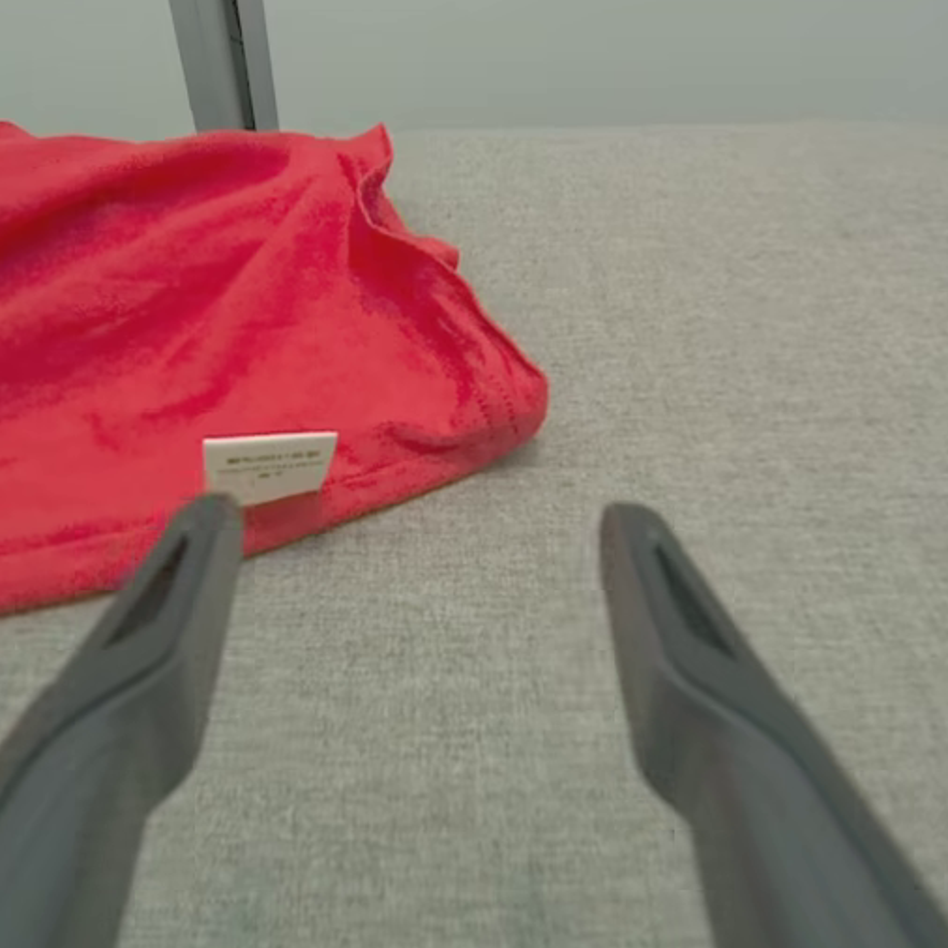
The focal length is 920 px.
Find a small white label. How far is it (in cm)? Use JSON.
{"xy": [263, 469], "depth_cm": 18.3}
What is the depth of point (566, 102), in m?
0.656
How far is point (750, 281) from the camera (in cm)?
28.1
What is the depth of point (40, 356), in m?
0.231
